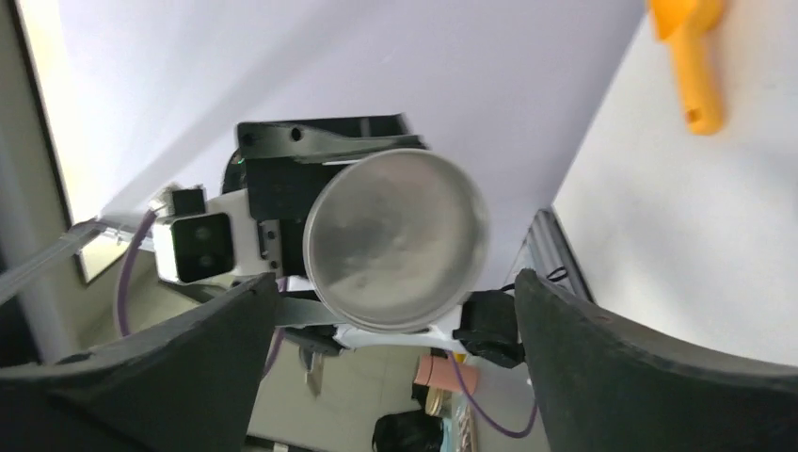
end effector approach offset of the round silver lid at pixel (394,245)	4.0 cm.
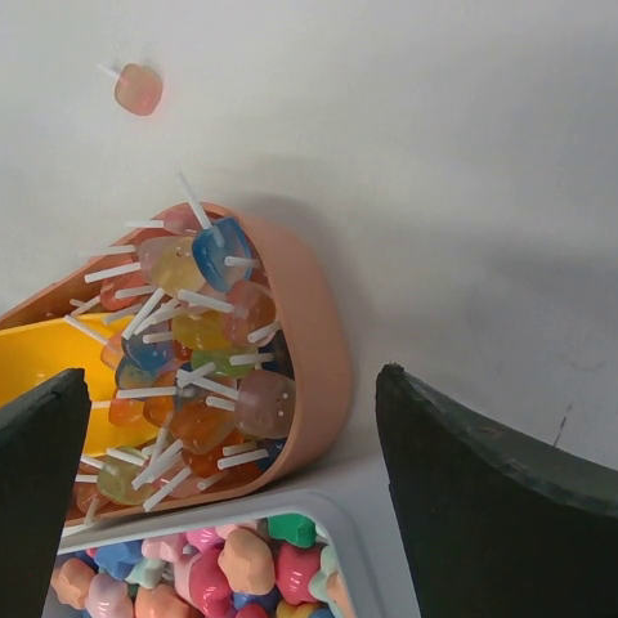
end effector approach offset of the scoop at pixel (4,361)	5.4 cm.
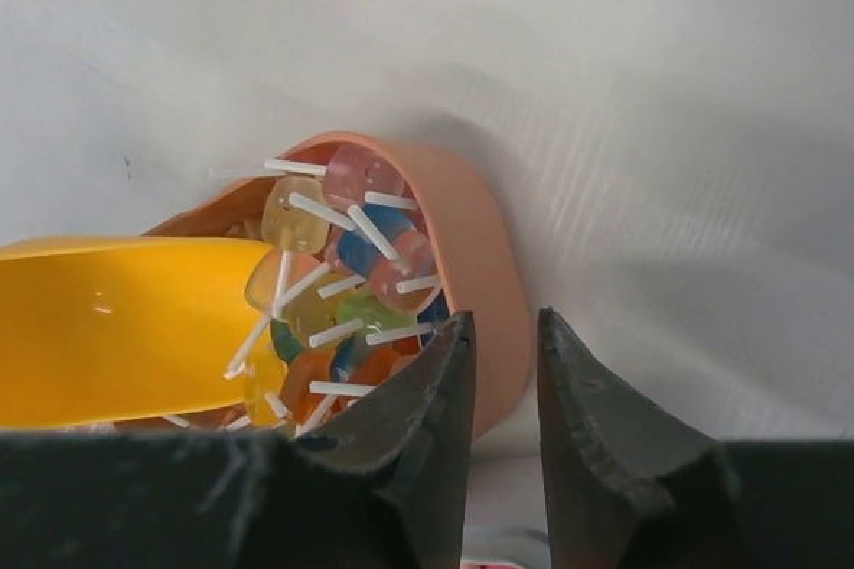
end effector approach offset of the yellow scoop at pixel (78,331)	2.2 cm.
